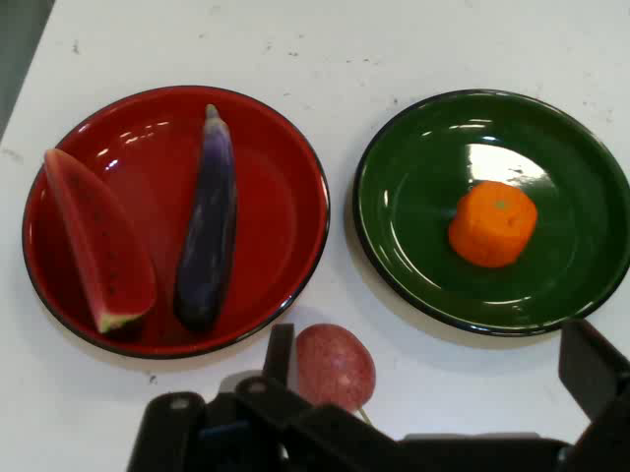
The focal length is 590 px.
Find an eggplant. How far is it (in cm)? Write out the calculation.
Pixel: (204, 269)
Endpoints: (191, 215), (235, 223)
Span in the image = sqrt((235 - 191)^2 + (223 - 215)^2) = 45 px
Real span: about 3.5 cm
Depth = focal length * real span / span in the image = 590 * 3.5 / 45 = 45.9 cm
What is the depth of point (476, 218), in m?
0.450
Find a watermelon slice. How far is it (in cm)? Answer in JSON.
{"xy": [112, 260], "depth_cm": 42.6}
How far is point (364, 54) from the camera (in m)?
0.584
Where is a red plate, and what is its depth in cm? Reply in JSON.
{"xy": [141, 143], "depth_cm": 53.4}
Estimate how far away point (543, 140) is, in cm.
52.3
